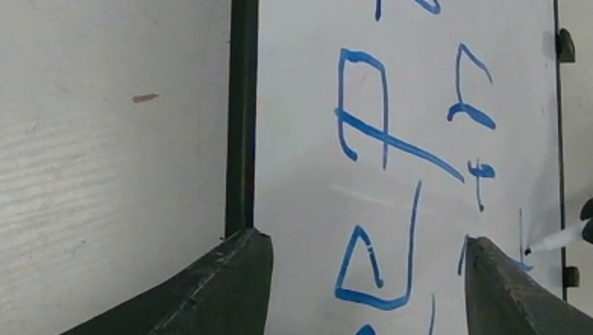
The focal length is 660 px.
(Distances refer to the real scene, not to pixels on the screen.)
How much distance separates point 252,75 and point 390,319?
9.7 centimetres

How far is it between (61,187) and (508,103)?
0.730 feet

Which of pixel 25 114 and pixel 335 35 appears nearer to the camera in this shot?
pixel 335 35

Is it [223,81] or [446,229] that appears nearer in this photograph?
[446,229]

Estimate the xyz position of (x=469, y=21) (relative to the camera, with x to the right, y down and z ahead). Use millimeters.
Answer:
(78, -66, 289)

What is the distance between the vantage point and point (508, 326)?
0.089 m

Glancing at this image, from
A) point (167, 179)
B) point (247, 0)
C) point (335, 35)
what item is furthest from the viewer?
point (167, 179)

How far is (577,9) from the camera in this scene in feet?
1.497

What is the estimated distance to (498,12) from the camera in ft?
1.062

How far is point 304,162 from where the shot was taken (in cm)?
18.2

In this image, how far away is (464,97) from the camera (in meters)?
0.278

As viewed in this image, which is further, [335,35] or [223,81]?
[223,81]

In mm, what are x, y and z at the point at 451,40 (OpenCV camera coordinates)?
(65, -54, 270)

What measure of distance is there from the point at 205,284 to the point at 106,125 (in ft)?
0.798

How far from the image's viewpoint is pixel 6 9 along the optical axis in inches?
12.93

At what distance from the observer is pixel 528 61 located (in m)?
0.361

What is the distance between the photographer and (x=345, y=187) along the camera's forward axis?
19.9 centimetres

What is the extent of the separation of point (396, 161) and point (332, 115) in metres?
0.040

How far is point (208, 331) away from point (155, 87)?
26.1 cm

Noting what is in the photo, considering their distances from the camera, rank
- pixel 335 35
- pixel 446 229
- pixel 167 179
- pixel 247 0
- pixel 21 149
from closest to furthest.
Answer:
pixel 247 0
pixel 335 35
pixel 446 229
pixel 21 149
pixel 167 179

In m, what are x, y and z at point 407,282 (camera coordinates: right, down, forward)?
(0.039, 0.040, 0.227)

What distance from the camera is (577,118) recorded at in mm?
443

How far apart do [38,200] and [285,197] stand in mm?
187
